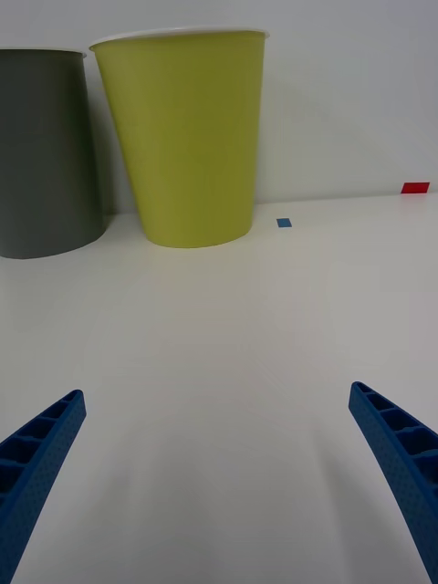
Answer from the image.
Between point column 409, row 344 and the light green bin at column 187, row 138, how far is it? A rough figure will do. They're about 300 millimetres apart.
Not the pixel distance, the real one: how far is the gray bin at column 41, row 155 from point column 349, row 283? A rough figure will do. Estimated: 378 millimetres.
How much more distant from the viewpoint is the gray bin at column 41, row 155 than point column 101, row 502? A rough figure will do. 237 millimetres farther.
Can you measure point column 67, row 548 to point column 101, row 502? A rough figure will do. The distance is about 23 millimetres.
